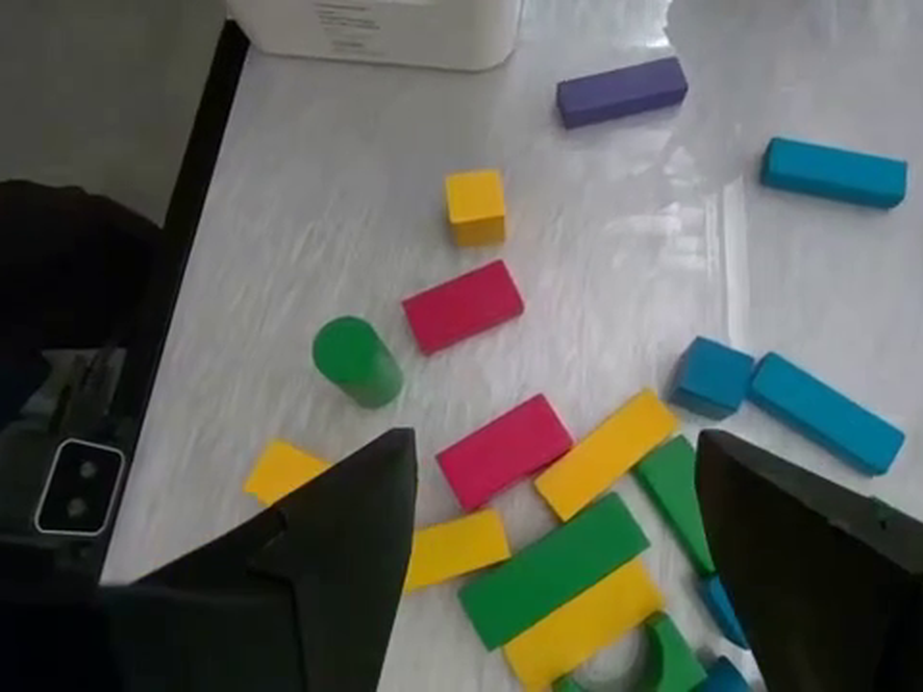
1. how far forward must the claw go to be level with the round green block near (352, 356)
162 mm.
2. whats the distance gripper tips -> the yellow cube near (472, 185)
252 mm.
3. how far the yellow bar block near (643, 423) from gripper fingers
212 mm.
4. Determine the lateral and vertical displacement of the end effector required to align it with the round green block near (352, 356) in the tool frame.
Left by 77 mm / down by 46 mm.
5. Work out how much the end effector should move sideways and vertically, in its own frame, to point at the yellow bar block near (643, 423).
Right by 59 mm / down by 90 mm.
